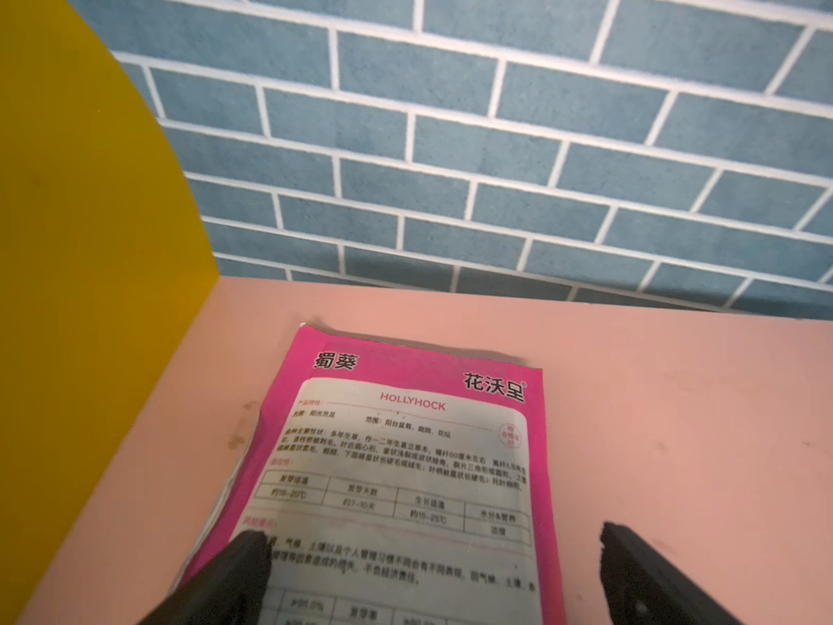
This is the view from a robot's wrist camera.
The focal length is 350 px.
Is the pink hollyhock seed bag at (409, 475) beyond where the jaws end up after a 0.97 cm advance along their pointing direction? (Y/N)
Y.
